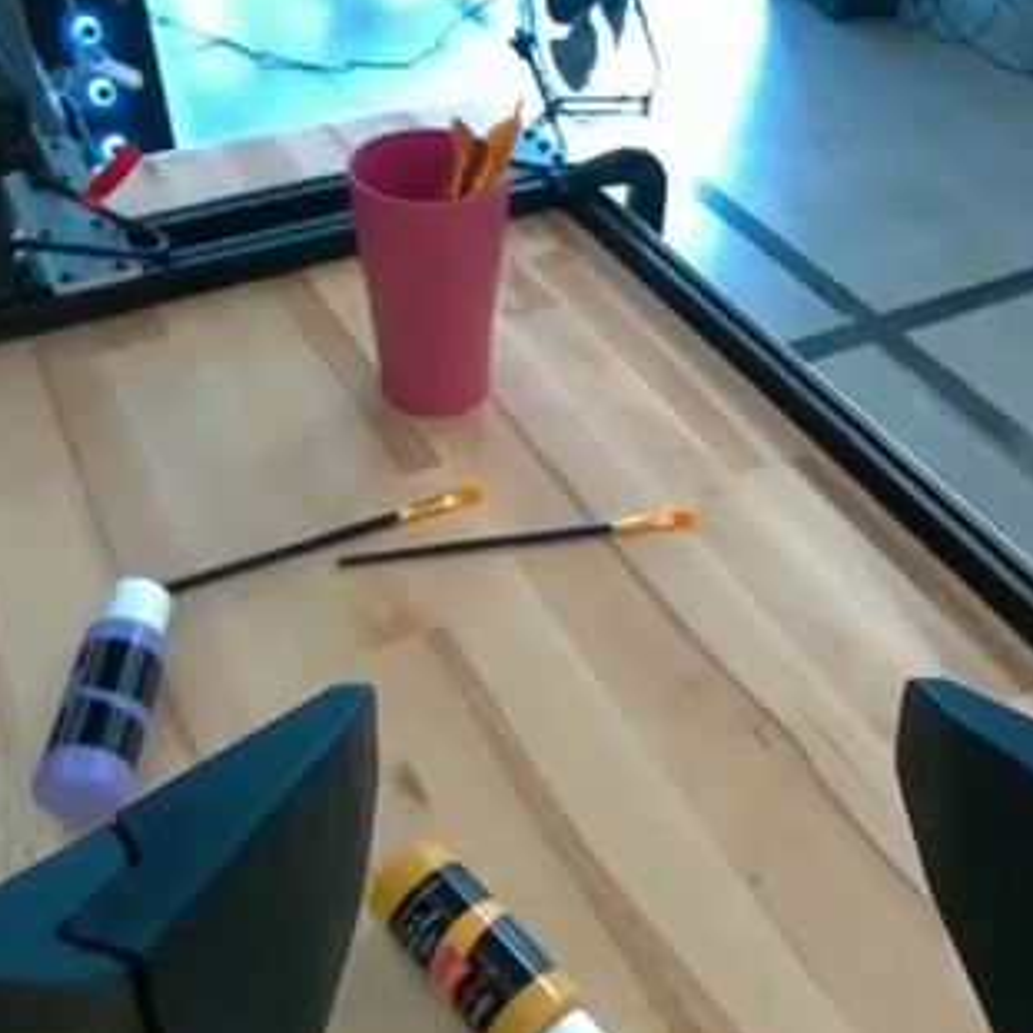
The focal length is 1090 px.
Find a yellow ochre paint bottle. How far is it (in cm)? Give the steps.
Location: (483, 961)
Endpoints: (458, 1011), (536, 944)
Span in pixels = sqrt((536 - 458)^2 + (1011 - 944)^2) = 103 px
Actual span: about 3.2 cm
Distance = focal length * actual span / span in pixels = 1090 * 3.2 / 103 = 33.9 cm
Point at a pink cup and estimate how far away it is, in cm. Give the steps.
Location: (423, 234)
Endpoints: (428, 131), (428, 413)
Span in pixels = 413 - 131 = 282 px
Actual span: about 13.9 cm
Distance = focal length * actual span / span in pixels = 1090 * 13.9 / 282 = 53.7 cm
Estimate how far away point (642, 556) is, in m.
0.52
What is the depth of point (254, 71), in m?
2.77
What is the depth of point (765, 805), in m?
0.42
